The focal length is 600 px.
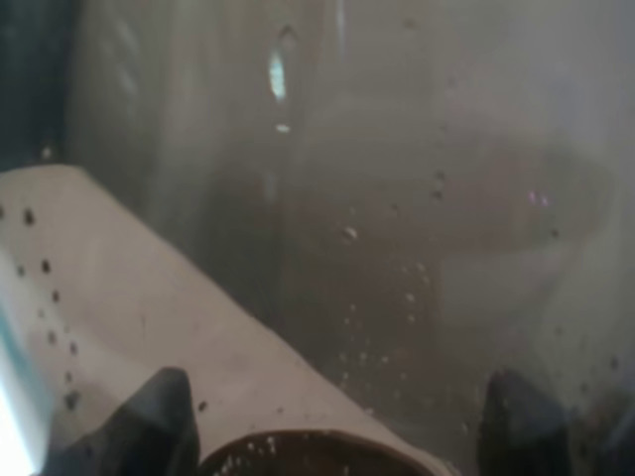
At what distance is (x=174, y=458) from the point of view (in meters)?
0.104

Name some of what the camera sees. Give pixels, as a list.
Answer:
- bottle (397, 228)
